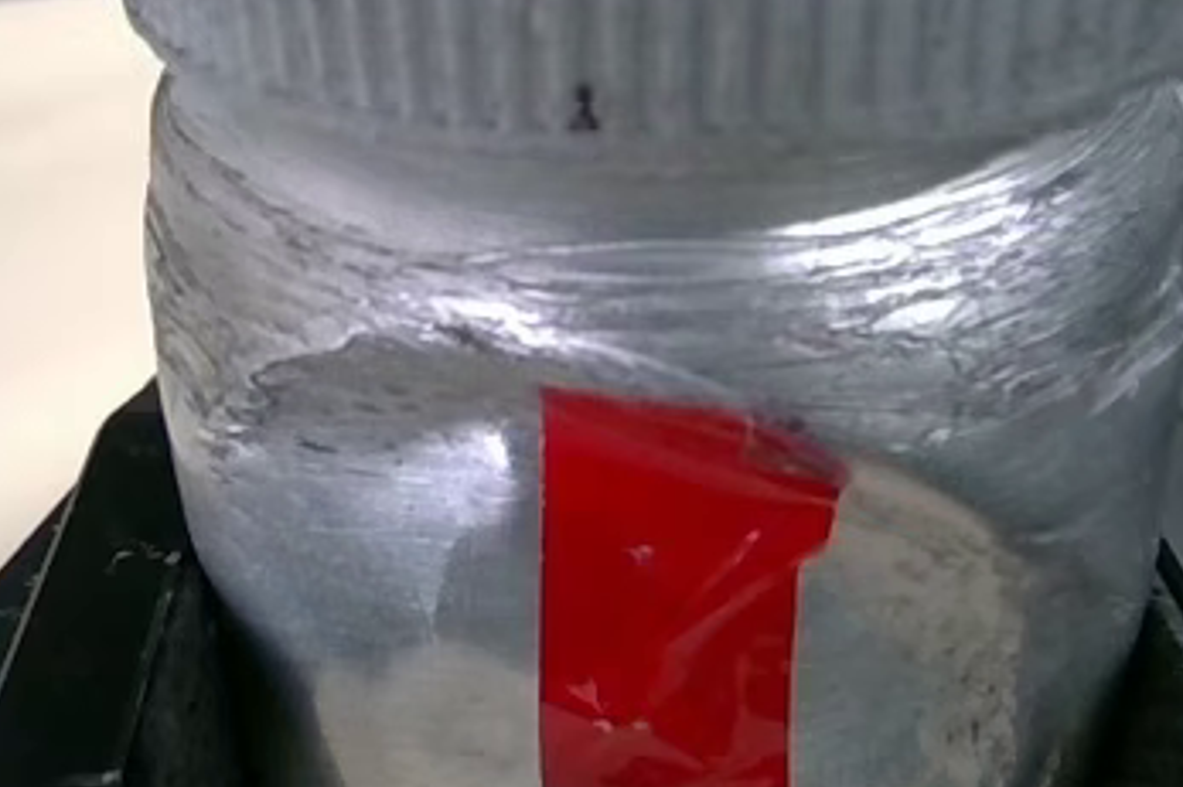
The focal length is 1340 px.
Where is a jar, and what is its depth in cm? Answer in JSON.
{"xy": [669, 148], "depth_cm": 5.1}
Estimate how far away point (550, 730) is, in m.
0.061
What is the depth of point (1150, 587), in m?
0.065
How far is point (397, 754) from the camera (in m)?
0.065
